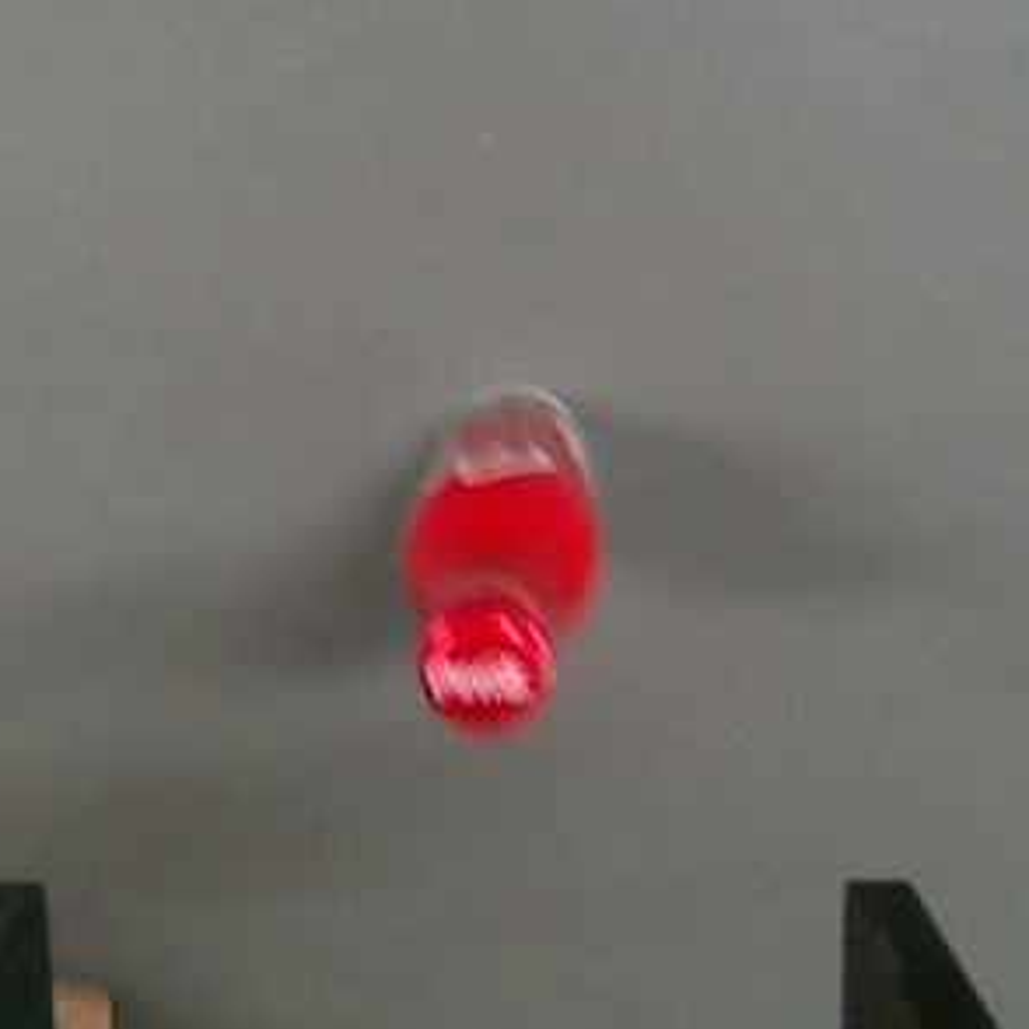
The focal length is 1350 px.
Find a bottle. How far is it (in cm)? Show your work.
Location: (505, 544)
Edges: (404, 560), (596, 560)
Size in pixels = 596 - 404 = 192 px
Actual size ≈ 5.1 cm
Depth = focal length · actual size / size in pixels = 1350 · 5.1 / 192 = 35.9 cm
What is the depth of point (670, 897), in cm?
48.2
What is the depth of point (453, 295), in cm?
43.5
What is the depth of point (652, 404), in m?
0.443
